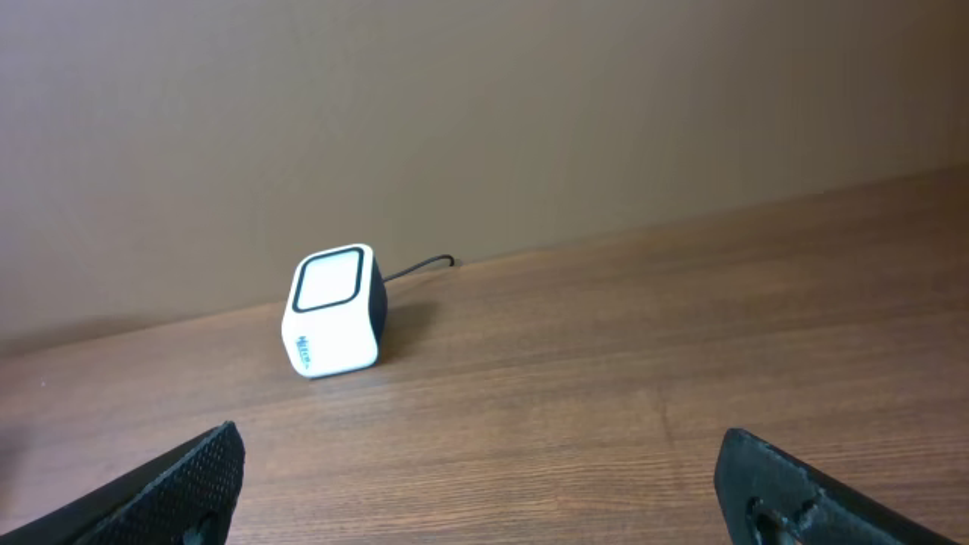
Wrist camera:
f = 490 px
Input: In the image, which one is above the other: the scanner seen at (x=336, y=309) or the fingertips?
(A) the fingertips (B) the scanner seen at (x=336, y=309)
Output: (B)
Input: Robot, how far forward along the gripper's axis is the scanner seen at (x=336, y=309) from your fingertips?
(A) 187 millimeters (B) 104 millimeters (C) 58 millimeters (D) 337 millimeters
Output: (D)
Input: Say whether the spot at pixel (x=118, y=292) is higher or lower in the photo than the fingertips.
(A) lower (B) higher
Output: (B)
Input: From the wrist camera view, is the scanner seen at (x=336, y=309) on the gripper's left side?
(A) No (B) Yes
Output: (B)
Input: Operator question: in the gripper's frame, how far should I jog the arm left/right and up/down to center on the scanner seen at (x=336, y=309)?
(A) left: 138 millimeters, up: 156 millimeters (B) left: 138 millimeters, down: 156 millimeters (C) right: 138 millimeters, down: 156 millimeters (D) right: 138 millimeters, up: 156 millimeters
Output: (B)
